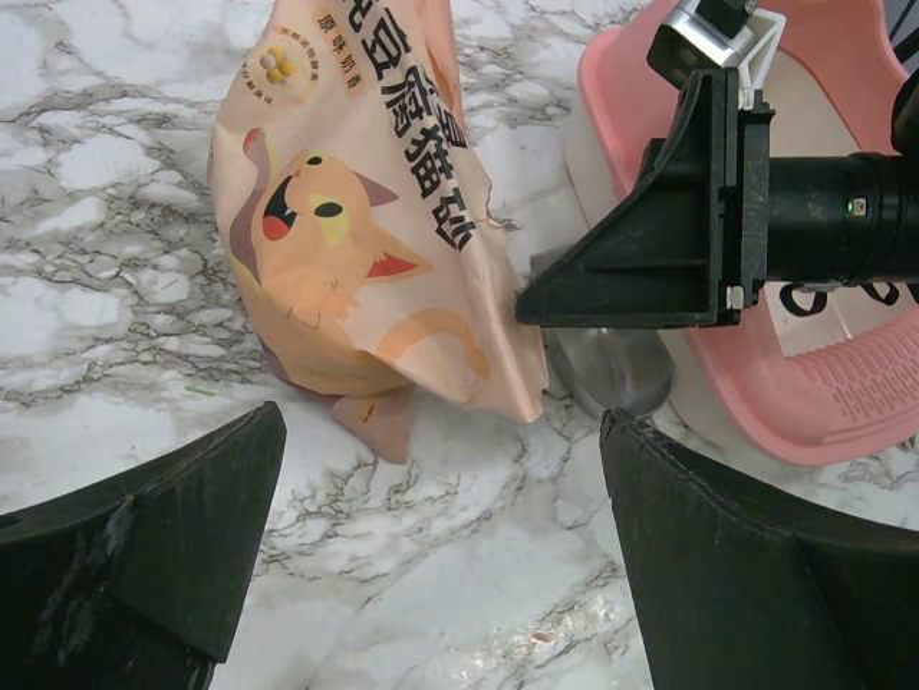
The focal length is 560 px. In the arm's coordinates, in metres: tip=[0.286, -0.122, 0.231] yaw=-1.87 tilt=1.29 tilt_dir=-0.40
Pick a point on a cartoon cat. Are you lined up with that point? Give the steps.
Cartoon cat: pixel (308, 243)
Where the gripper would land if it went straight down: (341, 516)
Error right in the image: about -0.038 m
Error up in the image: about 0.117 m
Image right, in the arm's axes = (cos(yaw), sin(yaw)) = (cos(-1.87), sin(-1.87)) = (-0.295, -0.956)
Image up, in the arm's axes = (-sin(yaw), cos(yaw)) = (0.956, -0.295)
Move = error right * image right + error up * image up = -0.038 * (-0.295, -0.956) + 0.117 * (0.956, -0.295) = (0.123, 0.002) m
Goal = tip + move = (0.286, -0.122) + (0.123, 0.002) = (0.409, -0.120) m
Distance to move = sqrt(0.123^2 + 0.002^2) = 0.123 m
Lined up (within 0.02 m)? 0.123 >= 0.02, so no
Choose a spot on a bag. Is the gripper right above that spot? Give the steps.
Bag: pixel (352, 186)
Where the gripper would land if it went straight down: (341, 516)
Error right in the image: about -0.021 m
Error up in the image: about 0.141 m
Image right, in the arm's axes = (cos(yaw), sin(yaw)) = (cos(-1.87), sin(-1.87)) = (-0.295, -0.956)
Image up, in the arm's axes = (-sin(yaw), cos(yaw)) = (0.956, -0.295)
Move = error right * image right + error up * image up = -0.021 * (-0.295, -0.956) + 0.141 * (0.956, -0.295) = (0.141, -0.022) m
Goal = tip + move = (0.286, -0.122) + (0.141, -0.022) = (0.427, -0.144) m
Distance to move = sqrt(0.141^2 + (-0.022)^2) = 0.143 m
Lined up (within 0.02 m)? 0.143 >= 0.02, so no
